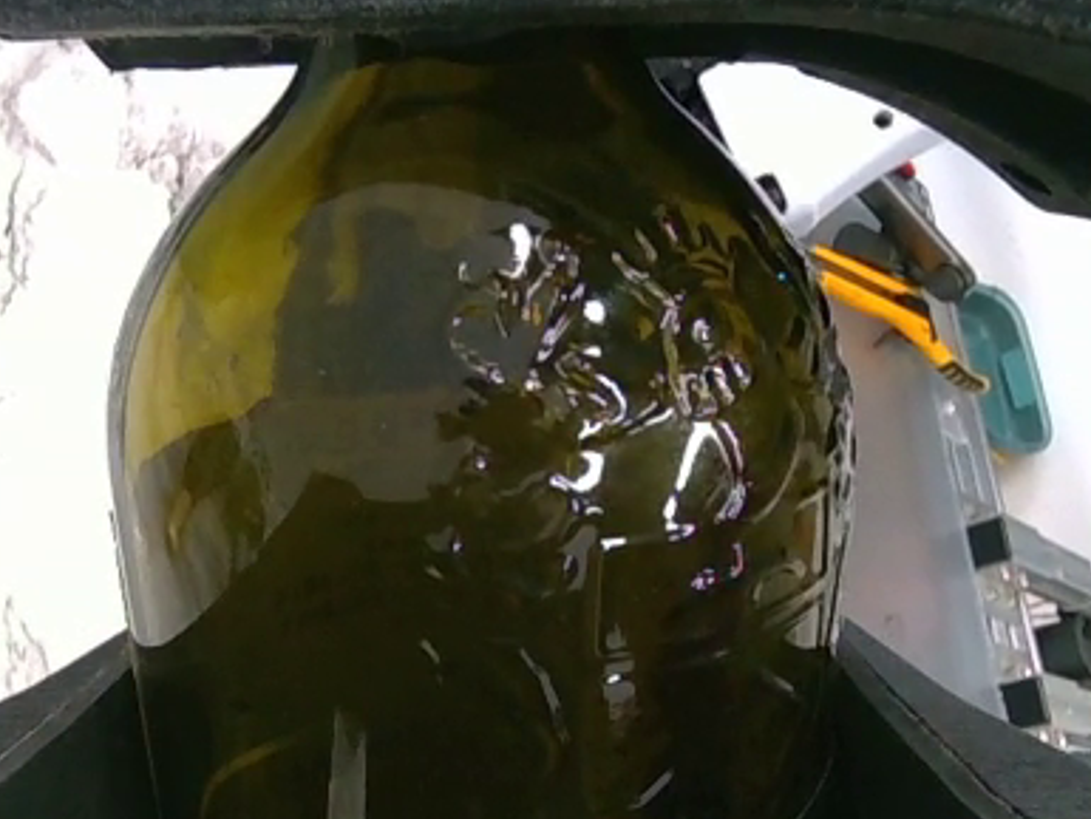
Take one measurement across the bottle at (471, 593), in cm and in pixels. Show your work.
Physical size: about 7.1 cm
Edges: (126, 593), (837, 593)
Apparent size = 837 - 126 = 711 px
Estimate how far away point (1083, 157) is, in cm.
12.2
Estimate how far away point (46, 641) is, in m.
0.290
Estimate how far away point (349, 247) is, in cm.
9.3
